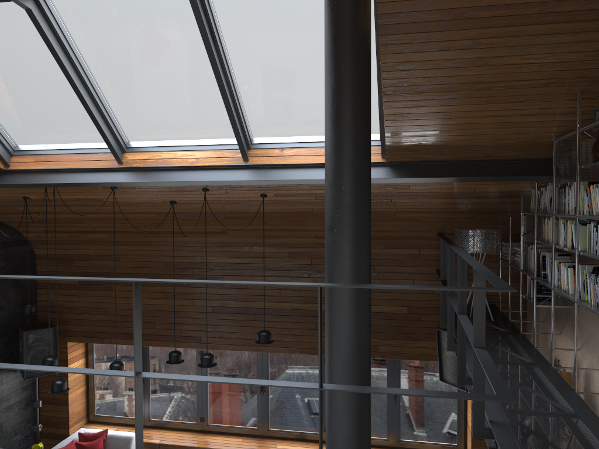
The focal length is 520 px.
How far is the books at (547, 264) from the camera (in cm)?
463.6
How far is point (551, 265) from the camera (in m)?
4.484
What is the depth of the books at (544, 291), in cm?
480.9
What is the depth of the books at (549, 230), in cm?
443.9
